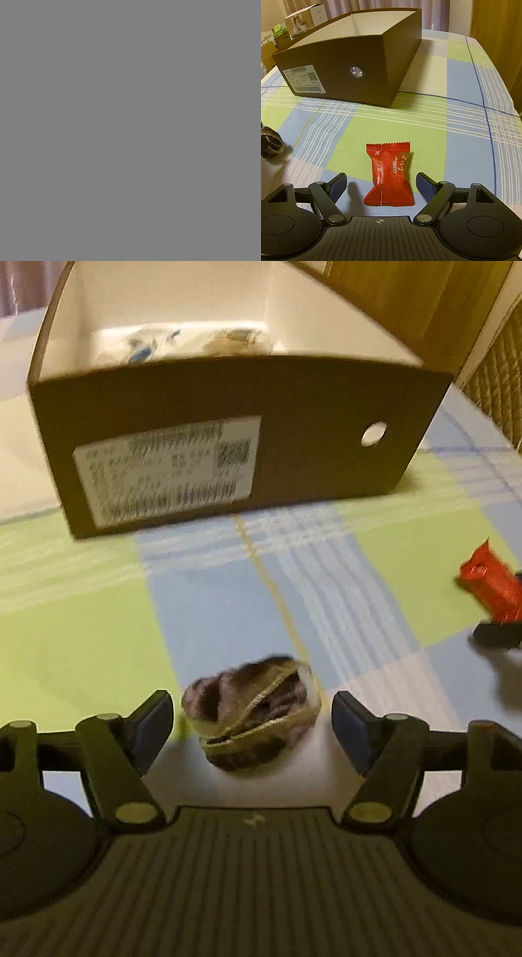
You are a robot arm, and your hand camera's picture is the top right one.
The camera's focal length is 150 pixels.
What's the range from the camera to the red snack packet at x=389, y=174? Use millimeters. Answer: 136 mm or so.
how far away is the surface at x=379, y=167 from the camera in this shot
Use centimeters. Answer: The depth is 13.9 cm.
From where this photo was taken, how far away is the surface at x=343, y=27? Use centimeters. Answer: It's about 38.2 cm away.
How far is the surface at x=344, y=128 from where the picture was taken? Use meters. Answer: Maybe 0.219 m.
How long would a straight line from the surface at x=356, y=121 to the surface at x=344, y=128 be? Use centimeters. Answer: Around 2.2 cm, point to point.
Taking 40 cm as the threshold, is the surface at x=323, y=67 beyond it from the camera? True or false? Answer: false
